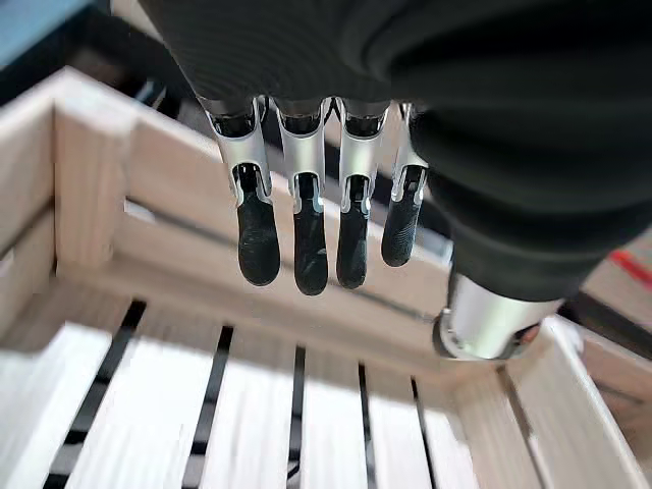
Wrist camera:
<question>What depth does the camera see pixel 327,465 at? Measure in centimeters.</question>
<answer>28.0 cm</answer>
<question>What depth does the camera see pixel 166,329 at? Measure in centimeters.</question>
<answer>27.7 cm</answer>
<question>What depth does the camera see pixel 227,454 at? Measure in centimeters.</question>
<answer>24.3 cm</answer>
